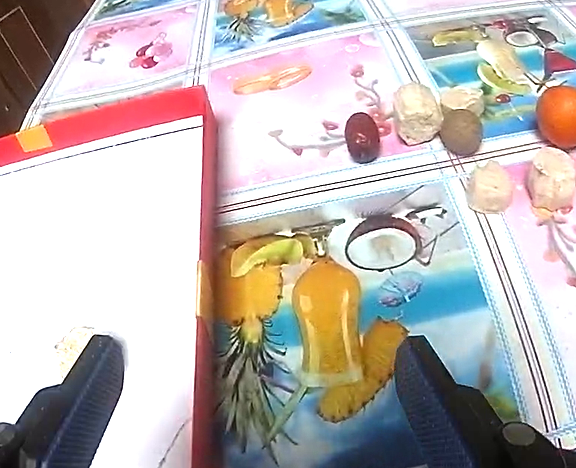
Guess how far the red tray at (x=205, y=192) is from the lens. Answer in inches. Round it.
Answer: around 8 inches
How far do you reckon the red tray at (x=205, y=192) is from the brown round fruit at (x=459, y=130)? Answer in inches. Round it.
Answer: around 5 inches
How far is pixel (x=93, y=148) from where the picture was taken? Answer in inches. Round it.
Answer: around 11 inches
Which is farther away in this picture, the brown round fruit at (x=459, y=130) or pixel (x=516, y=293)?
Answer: the brown round fruit at (x=459, y=130)
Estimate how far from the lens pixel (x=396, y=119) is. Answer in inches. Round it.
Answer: around 9 inches
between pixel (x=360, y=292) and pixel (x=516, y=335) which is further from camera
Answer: pixel (x=360, y=292)
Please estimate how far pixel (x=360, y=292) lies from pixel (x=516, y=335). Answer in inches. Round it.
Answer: around 3 inches
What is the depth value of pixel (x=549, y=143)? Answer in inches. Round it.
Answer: around 9 inches
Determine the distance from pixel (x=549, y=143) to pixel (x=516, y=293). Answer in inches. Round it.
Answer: around 4 inches
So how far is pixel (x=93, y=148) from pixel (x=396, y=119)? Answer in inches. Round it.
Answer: around 8 inches
